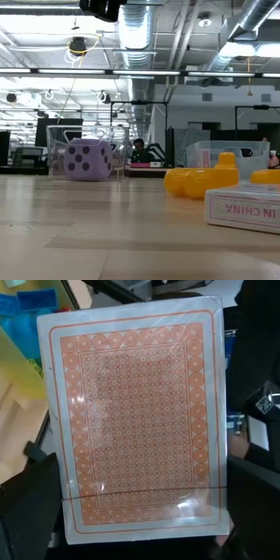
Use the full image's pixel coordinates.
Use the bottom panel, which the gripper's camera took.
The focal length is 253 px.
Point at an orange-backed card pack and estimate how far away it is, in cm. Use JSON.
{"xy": [138, 412], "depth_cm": 9.4}
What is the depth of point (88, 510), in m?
0.100
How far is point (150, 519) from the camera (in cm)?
10.1
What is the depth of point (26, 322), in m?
0.323
